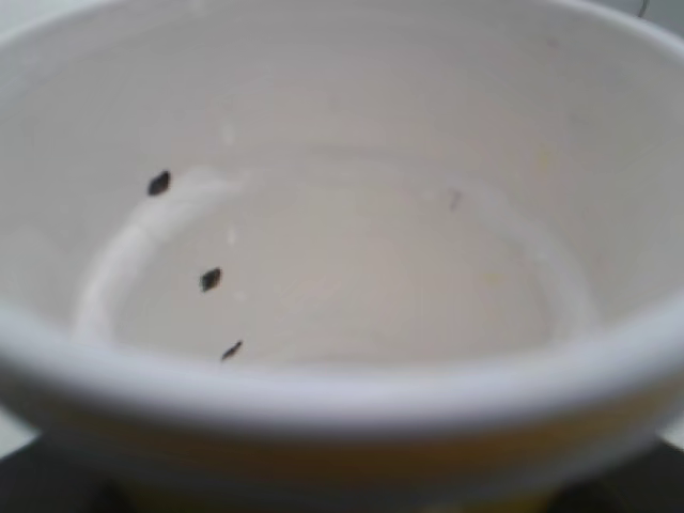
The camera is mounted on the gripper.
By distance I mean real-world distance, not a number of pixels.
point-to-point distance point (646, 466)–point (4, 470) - 7 cm.
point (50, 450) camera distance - 7 cm.
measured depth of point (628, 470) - 6 cm.
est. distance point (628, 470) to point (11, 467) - 7 cm.
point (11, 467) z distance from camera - 6 cm.
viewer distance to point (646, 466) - 6 cm.
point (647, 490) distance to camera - 6 cm.
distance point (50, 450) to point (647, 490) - 7 cm.
